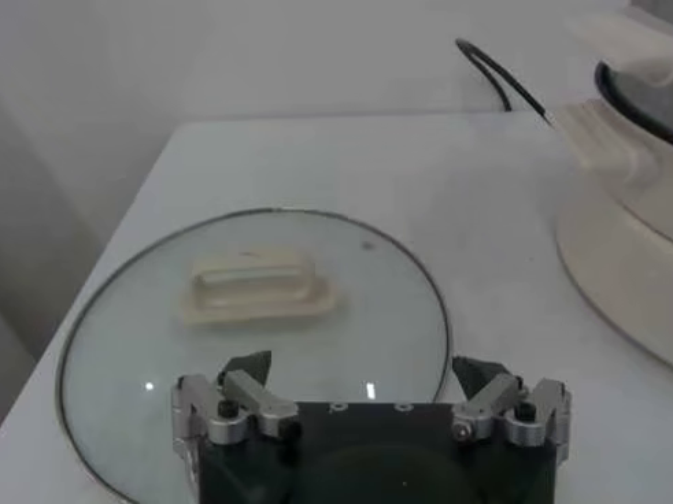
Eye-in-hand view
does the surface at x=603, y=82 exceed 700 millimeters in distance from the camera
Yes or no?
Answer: No
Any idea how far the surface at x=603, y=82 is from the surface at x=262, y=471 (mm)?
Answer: About 325 millimeters.
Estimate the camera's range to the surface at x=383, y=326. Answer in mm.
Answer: Roughly 329 millimeters from the viewpoint.
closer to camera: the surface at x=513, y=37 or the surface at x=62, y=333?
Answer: It's the surface at x=62, y=333.
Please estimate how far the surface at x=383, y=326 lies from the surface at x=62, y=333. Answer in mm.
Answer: Straight line: 242 millimeters.
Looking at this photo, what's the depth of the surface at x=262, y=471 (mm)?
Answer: Maybe 125 millimeters.
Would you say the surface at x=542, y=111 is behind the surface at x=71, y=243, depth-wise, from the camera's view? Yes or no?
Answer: No
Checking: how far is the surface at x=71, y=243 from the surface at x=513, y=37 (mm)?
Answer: approx 689 millimeters
